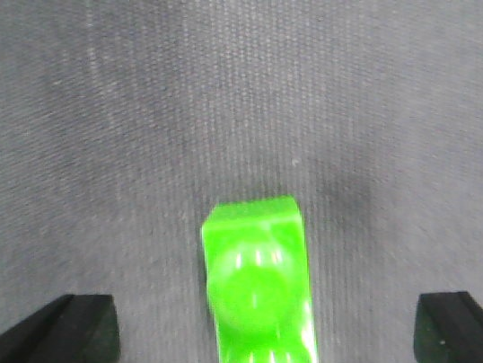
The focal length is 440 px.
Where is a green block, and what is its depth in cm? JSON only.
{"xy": [253, 240], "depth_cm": 12.3}
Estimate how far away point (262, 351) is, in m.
0.119
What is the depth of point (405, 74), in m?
0.152
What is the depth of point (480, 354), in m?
0.085
